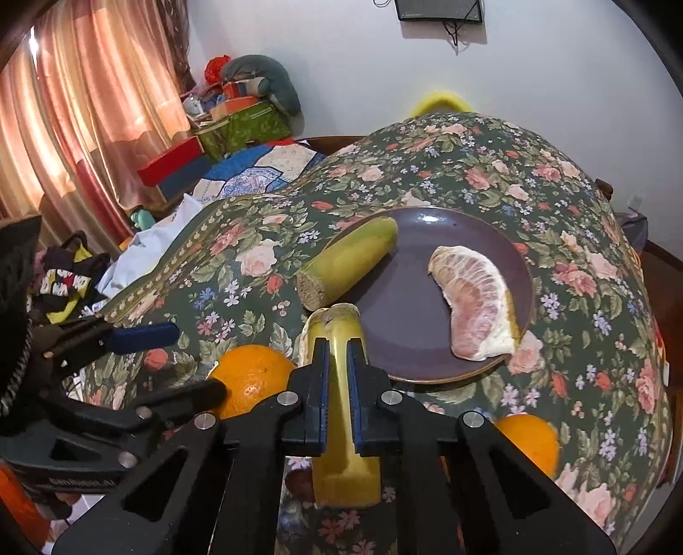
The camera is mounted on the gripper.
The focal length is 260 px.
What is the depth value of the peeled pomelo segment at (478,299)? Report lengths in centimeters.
17 centimeters
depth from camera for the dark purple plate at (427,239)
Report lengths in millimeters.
254 millimeters
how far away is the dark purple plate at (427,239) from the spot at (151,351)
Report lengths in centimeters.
29 centimeters
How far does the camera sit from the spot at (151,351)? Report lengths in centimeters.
20 centimeters
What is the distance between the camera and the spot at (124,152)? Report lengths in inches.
43 inches
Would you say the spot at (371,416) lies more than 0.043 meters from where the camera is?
yes
